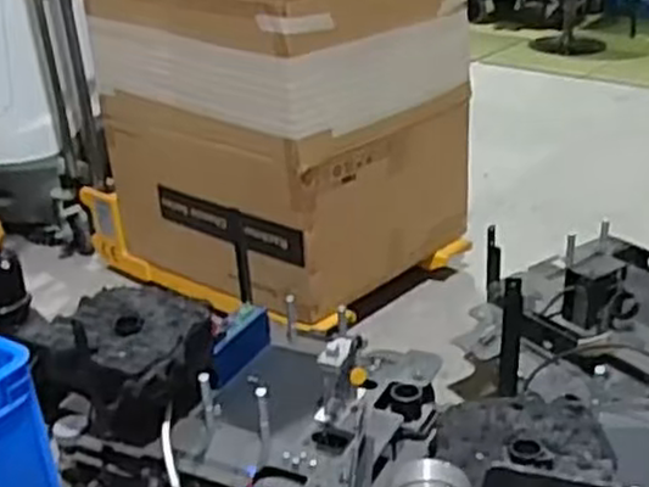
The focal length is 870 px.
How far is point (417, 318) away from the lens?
1.936m

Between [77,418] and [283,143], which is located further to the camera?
[283,143]

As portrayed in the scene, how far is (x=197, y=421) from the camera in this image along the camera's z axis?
4.303 ft

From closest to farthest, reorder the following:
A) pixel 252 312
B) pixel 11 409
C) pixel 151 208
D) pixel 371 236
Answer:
1. pixel 11 409
2. pixel 252 312
3. pixel 371 236
4. pixel 151 208

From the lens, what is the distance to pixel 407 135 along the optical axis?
70.00 inches

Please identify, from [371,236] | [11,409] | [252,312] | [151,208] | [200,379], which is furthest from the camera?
[151,208]

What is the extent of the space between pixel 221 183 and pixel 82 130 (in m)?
0.525

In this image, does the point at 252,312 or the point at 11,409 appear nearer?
the point at 11,409

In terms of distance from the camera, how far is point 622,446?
4.070 ft

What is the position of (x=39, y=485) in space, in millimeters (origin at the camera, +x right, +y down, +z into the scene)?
(-358, 304, 1083)

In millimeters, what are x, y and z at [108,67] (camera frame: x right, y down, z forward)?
(-454, -368, 1899)

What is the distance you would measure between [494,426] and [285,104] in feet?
2.413

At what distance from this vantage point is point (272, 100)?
1.555 meters

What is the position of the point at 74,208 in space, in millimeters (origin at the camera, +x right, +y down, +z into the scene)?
(-634, -85, 2254)

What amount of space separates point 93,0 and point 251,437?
3.463 ft

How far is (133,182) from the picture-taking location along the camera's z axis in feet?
6.668

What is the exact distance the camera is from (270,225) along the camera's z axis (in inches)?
66.82

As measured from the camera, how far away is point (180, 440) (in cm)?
128.3

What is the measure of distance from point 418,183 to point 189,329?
708 mm

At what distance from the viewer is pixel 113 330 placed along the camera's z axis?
1.311 metres

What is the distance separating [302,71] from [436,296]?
0.680 m

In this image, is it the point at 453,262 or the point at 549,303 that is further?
the point at 453,262

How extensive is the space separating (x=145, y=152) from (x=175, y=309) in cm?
68.3
